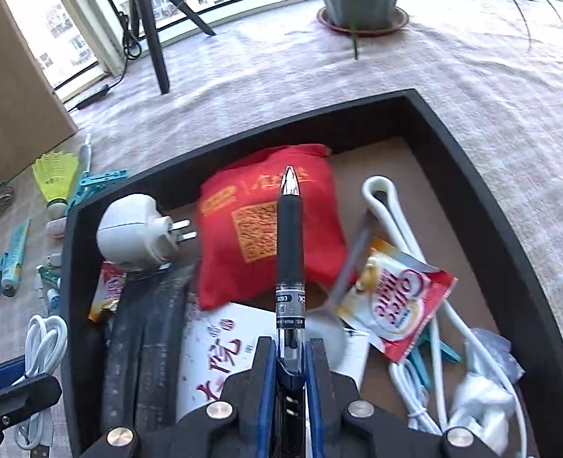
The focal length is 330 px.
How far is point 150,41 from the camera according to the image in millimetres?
346

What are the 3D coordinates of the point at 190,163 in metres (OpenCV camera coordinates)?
(-0.072, -0.053, 0.250)

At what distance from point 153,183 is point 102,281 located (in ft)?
0.313

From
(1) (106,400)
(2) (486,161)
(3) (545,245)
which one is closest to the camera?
(1) (106,400)

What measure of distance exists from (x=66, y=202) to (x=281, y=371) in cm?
33.0

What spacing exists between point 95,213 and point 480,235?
308mm

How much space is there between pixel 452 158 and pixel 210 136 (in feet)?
0.756

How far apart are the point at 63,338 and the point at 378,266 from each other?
182 millimetres

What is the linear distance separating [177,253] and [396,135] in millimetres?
211

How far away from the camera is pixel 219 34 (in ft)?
1.482

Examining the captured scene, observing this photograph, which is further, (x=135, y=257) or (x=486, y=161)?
(x=486, y=161)

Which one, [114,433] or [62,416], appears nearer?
[114,433]

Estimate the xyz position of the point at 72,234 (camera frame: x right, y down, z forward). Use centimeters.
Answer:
(-17.7, 0.1, 23.7)

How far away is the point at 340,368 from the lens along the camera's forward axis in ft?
0.523

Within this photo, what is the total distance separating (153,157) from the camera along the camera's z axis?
0.328m

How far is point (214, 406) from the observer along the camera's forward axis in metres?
0.075

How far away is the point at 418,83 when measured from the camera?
1.031 ft

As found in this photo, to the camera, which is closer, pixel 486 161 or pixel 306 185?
pixel 306 185

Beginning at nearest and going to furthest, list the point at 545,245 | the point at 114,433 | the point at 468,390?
the point at 114,433 < the point at 468,390 < the point at 545,245

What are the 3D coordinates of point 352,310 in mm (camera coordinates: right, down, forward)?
(43, 48, 190)

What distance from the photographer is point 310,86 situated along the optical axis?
13.23 inches

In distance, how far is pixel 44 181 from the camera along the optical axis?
1.010ft

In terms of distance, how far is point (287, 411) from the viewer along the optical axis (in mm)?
105
